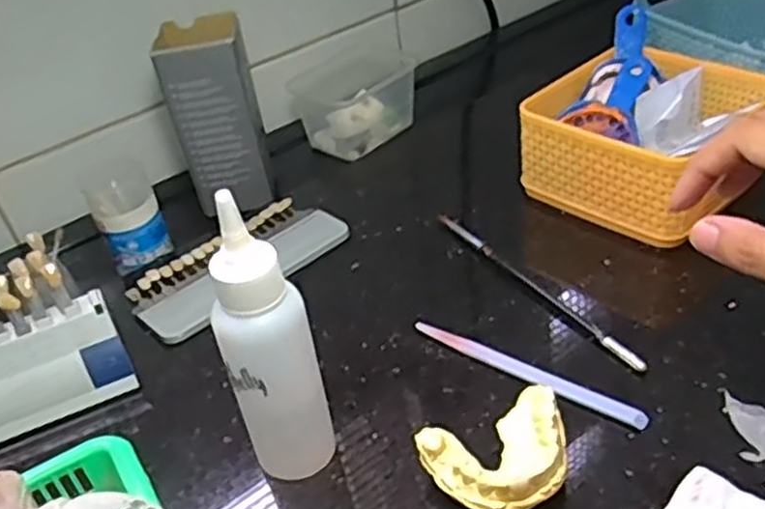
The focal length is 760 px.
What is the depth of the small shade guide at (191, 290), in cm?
51.0
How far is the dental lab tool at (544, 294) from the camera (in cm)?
46.4
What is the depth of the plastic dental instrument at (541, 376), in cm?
41.2
